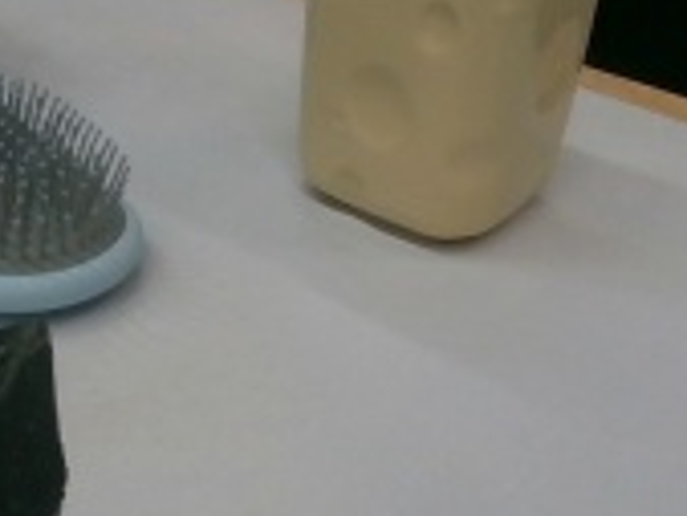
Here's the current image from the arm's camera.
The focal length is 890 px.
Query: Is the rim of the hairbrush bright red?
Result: No, the rim of the hairbrush is light blue.
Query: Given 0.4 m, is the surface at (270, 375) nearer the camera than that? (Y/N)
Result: Y
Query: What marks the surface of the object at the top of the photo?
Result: Round, shallow dents
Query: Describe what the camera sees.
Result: A pale surface fills most of the view, with a tan, dimpled container standing near the top and part of a hairbrush at the left edge. Something dark pokes in at the lower left, and the upper right corner is black beside an orange-brown edge.
